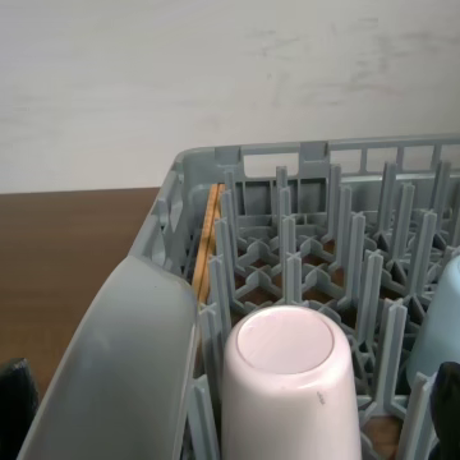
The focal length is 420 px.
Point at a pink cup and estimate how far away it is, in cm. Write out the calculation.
Pixel: (290, 401)
Opposite edges: (222, 383), (353, 383)
Span in the image = 353 - 222 = 131 px
Actual span: about 5.9 cm
Distance from the camera = focal length * actual span / span in the image = 420 * 5.9 / 131 = 18.9 cm
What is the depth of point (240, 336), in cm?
19.5
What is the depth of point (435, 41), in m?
0.528
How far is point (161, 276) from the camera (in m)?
0.112
